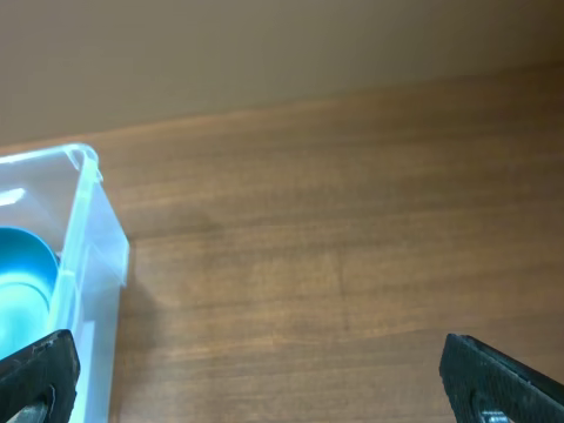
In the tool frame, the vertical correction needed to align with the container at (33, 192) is 8 centimetres down.
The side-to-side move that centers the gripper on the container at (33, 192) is 25 centimetres left.
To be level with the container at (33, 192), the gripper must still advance 30 centimetres.
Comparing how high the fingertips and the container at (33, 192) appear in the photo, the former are lower.
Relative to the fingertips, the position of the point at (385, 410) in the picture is lower.
